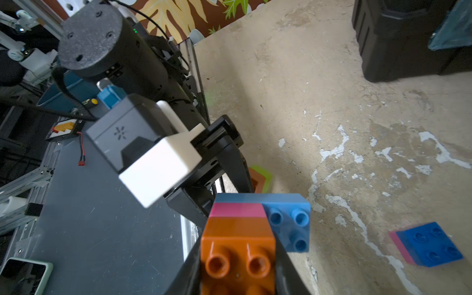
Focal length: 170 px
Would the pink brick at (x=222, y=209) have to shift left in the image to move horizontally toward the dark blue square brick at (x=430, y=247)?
No.
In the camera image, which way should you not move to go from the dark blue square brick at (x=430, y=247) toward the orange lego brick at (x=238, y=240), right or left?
Right.
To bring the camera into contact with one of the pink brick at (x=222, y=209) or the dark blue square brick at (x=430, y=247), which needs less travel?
The pink brick.
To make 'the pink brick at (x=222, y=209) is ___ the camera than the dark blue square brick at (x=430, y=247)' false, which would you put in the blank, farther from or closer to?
Farther from.
